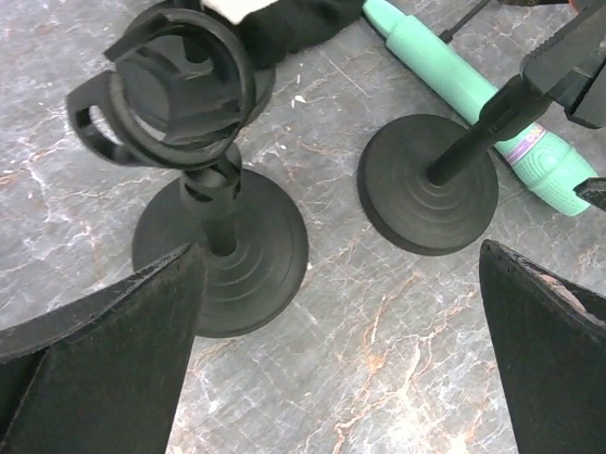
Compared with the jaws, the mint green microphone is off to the right.
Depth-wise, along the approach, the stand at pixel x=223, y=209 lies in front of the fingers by 3.1 cm.
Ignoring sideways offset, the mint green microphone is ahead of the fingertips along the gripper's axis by 15.1 cm.
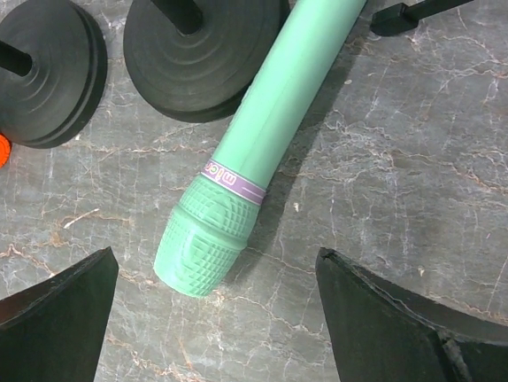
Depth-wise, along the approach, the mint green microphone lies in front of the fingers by 4.1 cm.
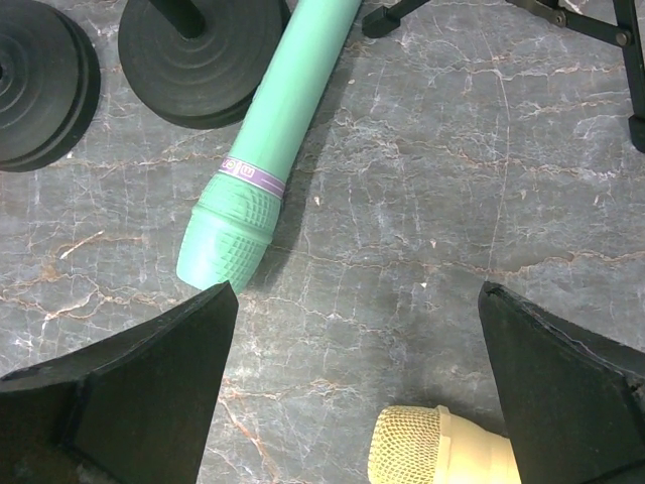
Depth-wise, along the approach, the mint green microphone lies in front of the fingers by 7.1 cm.
